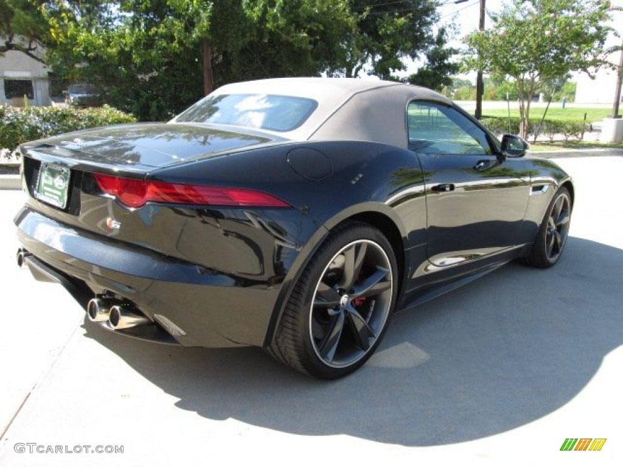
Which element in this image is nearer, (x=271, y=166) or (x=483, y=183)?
(x=271, y=166)

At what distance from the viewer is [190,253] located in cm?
222

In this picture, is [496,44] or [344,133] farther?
[496,44]

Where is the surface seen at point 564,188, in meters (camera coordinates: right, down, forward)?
(2.20, -0.39, 4.71)

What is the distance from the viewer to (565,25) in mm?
15766

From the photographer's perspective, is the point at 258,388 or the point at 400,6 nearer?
the point at 258,388

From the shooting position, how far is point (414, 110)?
332 cm

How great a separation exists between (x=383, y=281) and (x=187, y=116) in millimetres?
1754

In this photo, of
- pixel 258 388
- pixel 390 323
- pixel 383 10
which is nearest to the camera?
pixel 258 388

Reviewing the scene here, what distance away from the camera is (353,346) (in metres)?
2.89

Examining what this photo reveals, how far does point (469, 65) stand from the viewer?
18.1 m

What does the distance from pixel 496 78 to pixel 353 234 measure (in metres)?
17.3

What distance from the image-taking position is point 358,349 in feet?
9.43

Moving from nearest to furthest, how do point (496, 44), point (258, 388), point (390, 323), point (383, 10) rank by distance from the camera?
1. point (258, 388)
2. point (390, 323)
3. point (496, 44)
4. point (383, 10)

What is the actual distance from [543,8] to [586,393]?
1670cm

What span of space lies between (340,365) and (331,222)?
0.77 m

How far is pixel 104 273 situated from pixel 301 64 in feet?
50.5

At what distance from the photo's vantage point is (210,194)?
2205 millimetres

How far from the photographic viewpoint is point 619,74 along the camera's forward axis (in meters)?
18.1

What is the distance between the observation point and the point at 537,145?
17641mm

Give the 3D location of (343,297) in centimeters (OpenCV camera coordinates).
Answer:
(16, 32, 273)

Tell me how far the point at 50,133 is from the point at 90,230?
7.45 m

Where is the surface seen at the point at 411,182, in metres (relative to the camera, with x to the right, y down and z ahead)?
(0.55, -0.28, 2.96)
